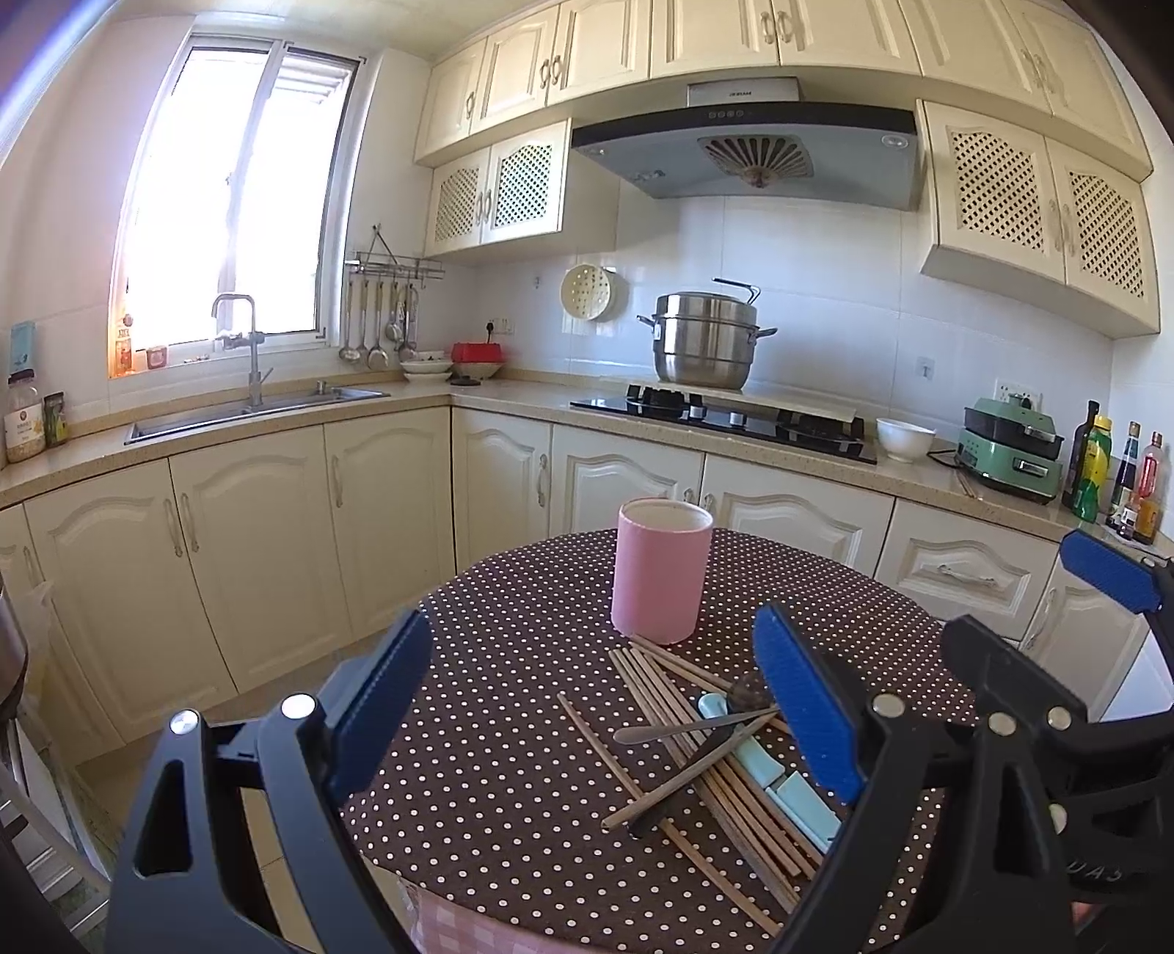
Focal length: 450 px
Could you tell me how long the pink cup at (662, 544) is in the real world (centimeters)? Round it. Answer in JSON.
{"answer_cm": 13}
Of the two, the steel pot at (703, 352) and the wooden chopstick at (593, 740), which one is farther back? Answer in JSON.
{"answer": "steel pot"}
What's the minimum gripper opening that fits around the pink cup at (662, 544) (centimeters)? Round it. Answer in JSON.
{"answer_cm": 8}
